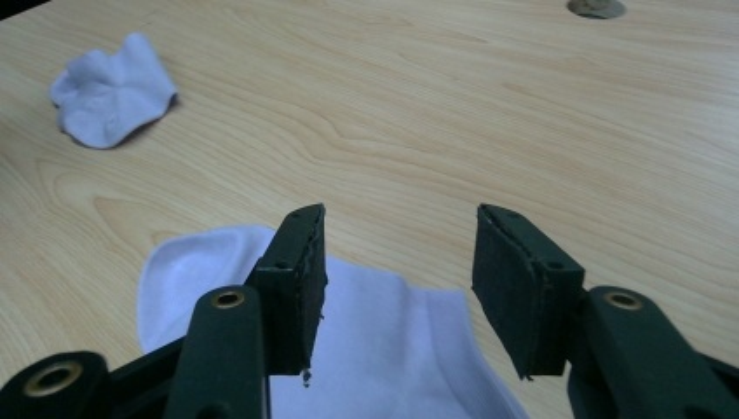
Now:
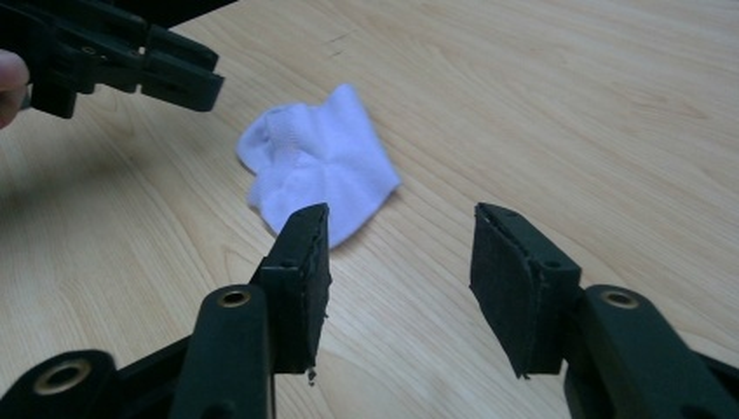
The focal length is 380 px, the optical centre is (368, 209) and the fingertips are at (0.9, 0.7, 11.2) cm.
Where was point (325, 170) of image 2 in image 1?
[118, 93]
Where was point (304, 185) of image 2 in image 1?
[102, 106]
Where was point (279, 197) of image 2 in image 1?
[81, 117]
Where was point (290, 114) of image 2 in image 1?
[86, 57]
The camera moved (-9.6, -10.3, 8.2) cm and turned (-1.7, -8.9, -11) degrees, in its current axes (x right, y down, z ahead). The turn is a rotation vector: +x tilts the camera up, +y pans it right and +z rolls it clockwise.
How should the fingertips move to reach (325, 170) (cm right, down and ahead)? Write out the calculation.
In image 1: (118, 93)
Lens distortion: small
With the camera's turn undone = (118, 93) rotated by (1.7, 8.9, 11) degrees = (218, 53)
Disparity in y = 53 − 170 = -117 px
Pixels from centre = 53 − 209 = -156 px
Depth = (focal length × move down − pixels from centre × move ahead) / disparity = (380 × (-10.3) − (-156) × 8.2) / (-117) = (-3914 − (-1279.2)) / (-117) = -2634.8 / (-117) = 22.5 cm
Right of the camera = (x − centre x) × depth / focal length = (325 − 368) × 22.5 / 380 = -2.5 cm
Down from the camera = (y − centre y) × depth / focal length = (170 − 209) × 22.5 / 380 = -2.3 cm
Offset = (right, down, depth) − fingertips = (-2.5, -2.3, 22.5) − (0.9, 0.7, 11.2) = (-3.4, -3.0, 11.3) cm
If I closed now, would that point be between the fingertips? no
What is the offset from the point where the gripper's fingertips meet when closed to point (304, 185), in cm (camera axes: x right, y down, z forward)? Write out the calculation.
In image 1: (102, 106)
Lens distortion: small
With the camera's turn undone = (102, 106) rotated by (1.7, 8.9, 11) degrees = (202, 63)
Disparity in y = 63 − 185 = -122 px
Pixels from centre = 63 − 209 = -146 px
Depth = (focal length × move down − pixels from centre × move ahead) / disparity = (380 × (-10.3) − (-146) × 8.2) / (-122) = (-3914 − (-1197.2)) / (-122) = -2716.8 / (-122) = 22.3 cm
Right of the camera = (x − centre x) × depth / focal length = (304 − 368) × 22.3 / 380 = -3.8 cm
Down from the camera = (y − centre y) × depth / focal length = (185 − 209) × 22.3 / 380 = -1.4 cm
Offset = (right, down, depth) − fingertips = (-3.8, -1.4, 22.3) − (0.9, 0.7, 11.2) = (-4.7, -2.1, 11.1) cm
If I closed now, would that point be between the fingertips? no
